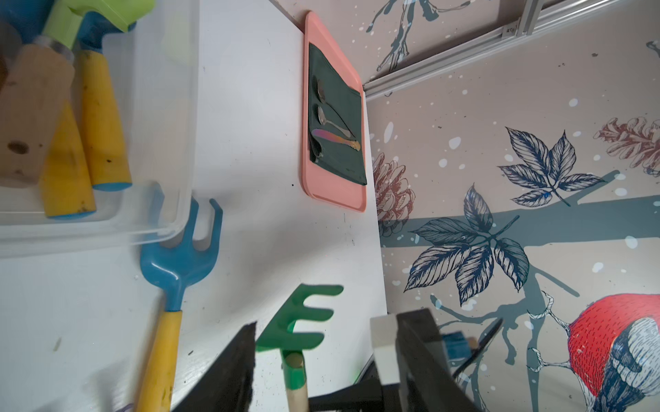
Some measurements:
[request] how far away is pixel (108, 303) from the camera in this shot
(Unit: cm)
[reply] Around 18.9 cm.
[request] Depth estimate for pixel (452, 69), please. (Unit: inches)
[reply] Pixel (452, 69) sits about 26.7 in away.
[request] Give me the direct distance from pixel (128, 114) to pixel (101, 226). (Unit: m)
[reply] Looks like 0.097 m.
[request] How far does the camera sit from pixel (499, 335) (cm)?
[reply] 64.0 cm from the camera.
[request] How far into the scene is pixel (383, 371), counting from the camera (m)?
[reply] 0.144 m.
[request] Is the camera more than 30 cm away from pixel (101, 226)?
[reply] No
